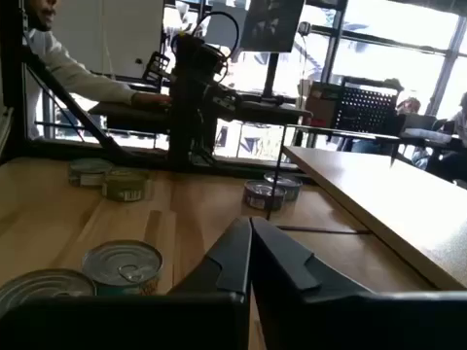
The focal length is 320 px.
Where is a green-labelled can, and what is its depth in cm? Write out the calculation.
Location: (123, 263)
Opposite edges: (83, 267), (161, 267)
Size in pixels = 161 - 83 = 78 px
Real size ~ 7.9 cm
Distance = focal length * real size / size in pixels = 320 * 7.9 / 78 = 32.4 cm
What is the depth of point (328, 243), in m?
0.521
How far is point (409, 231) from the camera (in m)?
0.252
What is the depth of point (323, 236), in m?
0.542
